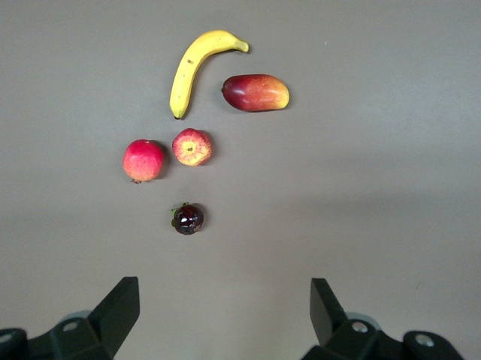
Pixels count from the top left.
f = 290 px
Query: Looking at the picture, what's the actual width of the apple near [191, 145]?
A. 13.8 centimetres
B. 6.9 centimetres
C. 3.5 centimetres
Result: B.
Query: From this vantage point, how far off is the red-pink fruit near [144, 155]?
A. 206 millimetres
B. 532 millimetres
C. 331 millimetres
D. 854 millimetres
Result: B.
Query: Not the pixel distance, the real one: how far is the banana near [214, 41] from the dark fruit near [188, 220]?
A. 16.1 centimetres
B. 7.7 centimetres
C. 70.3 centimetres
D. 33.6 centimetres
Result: D.
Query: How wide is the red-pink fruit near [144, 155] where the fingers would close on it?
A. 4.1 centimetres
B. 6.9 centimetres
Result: B.
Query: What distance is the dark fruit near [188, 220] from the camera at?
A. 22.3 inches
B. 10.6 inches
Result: A.
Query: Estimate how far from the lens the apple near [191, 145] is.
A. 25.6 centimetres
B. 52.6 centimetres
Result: B.
